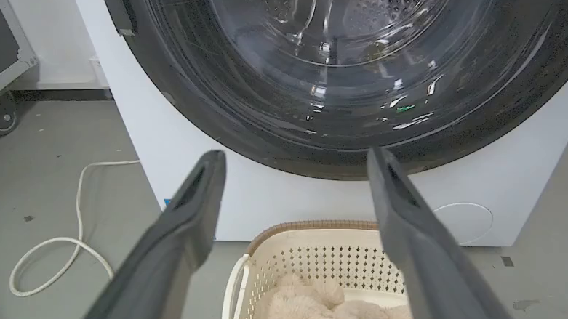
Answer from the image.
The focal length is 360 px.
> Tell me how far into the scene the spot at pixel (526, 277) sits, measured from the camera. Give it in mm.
590 mm from the camera.
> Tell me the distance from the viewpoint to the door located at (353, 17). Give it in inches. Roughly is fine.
It's about 16 in away.
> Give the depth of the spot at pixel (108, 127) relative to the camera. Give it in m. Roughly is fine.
The camera is 1.06 m from the spot at pixel (108, 127).
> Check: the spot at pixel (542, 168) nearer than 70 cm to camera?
yes
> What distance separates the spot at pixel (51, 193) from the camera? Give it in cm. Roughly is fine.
It's about 86 cm away.
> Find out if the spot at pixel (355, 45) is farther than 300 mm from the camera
yes
